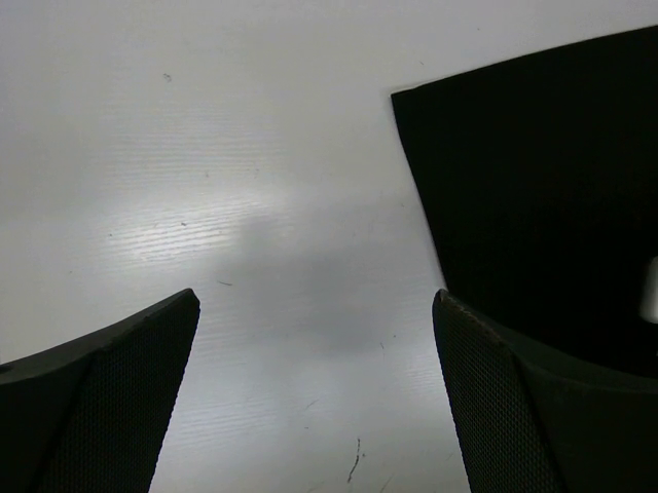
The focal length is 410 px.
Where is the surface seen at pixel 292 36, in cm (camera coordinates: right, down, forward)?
(-3.0, -17.7, 33.2)

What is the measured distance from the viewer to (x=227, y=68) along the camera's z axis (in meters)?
0.323

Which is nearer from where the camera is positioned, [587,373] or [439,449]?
[587,373]

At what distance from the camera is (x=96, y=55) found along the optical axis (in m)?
0.306

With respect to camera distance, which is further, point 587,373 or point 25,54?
point 25,54

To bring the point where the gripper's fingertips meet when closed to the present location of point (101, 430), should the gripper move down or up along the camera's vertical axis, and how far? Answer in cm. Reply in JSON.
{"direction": "down", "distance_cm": 2.2}

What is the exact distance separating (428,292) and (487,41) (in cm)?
23.4

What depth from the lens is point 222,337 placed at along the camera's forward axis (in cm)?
33.0

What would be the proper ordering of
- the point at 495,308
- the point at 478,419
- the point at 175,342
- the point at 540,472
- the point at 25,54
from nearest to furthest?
1. the point at 540,472
2. the point at 478,419
3. the point at 175,342
4. the point at 25,54
5. the point at 495,308

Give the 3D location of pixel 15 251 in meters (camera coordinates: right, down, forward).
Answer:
(-0.236, 0.001, 0.301)

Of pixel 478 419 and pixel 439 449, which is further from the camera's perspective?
pixel 439 449

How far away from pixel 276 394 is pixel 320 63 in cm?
28.1

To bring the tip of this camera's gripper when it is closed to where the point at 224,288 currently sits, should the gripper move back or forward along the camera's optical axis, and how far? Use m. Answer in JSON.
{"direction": "forward", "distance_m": 0.180}

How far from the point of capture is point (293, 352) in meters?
0.341

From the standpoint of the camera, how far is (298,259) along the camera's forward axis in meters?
0.339

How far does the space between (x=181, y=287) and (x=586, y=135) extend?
39.4cm

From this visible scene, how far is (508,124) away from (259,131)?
0.736 ft

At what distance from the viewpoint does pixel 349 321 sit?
1.145ft

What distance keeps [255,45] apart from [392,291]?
9.25 inches

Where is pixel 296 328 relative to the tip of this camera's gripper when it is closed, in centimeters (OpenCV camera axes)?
(-2.1, 4.9, 19.2)

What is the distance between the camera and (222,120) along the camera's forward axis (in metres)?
0.324

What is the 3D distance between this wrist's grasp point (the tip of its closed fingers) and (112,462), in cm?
7.9

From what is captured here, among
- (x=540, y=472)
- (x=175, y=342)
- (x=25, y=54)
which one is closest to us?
(x=540, y=472)

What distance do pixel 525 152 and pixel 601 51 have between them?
0.129 m

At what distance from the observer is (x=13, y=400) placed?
6.3 centimetres

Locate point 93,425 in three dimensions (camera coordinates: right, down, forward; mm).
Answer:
(-49, 37, 83)

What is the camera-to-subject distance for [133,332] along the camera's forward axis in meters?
0.101
